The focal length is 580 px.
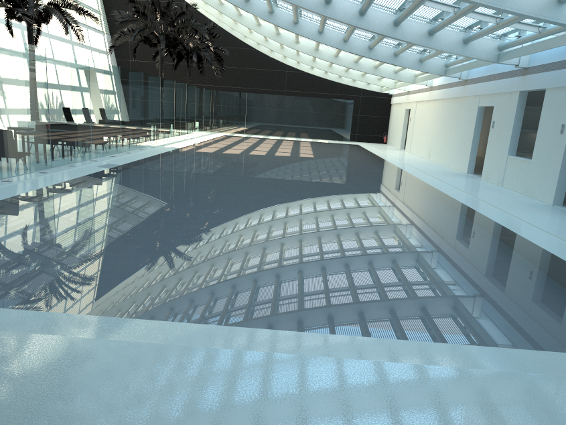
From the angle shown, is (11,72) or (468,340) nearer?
(468,340)

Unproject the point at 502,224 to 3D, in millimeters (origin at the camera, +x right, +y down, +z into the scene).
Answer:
(4020, 241, 10872)

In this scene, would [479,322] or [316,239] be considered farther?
[316,239]

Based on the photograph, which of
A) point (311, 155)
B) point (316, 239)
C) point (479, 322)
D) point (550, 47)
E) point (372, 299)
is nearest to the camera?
point (479, 322)

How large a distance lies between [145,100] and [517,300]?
19.0 m

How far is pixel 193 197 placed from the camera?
1155cm

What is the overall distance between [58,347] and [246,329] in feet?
4.78

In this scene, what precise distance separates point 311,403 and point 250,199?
8.59 meters

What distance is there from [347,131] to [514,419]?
1485 inches

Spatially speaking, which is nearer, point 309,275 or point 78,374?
point 78,374

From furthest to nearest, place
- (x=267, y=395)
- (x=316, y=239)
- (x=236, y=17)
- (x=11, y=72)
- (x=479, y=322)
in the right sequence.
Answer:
1. (x=236, y=17)
2. (x=11, y=72)
3. (x=316, y=239)
4. (x=479, y=322)
5. (x=267, y=395)

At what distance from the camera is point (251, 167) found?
60.9 feet

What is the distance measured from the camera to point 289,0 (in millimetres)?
16636

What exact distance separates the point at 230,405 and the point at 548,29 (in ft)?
41.6

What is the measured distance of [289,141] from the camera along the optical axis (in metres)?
37.2

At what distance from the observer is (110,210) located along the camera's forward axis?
9.56 metres

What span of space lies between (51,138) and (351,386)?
12.4 m

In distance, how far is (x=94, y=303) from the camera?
502cm

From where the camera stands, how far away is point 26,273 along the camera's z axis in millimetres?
5750

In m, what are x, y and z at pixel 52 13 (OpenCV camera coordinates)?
(-8.24, -6.98, 22.17)

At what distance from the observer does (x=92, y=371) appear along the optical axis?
3594mm

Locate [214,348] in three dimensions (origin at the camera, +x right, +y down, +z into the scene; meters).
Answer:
(-0.50, 0.97, 4.10)

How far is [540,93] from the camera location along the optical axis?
734 inches
